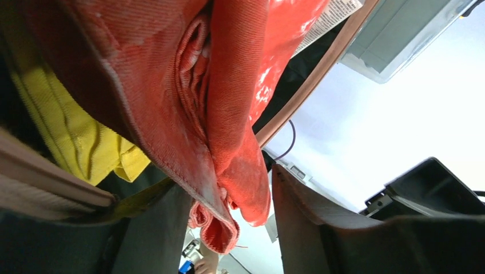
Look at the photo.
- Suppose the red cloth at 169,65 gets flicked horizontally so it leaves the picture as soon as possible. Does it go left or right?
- left
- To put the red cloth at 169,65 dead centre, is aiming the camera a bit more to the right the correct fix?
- no
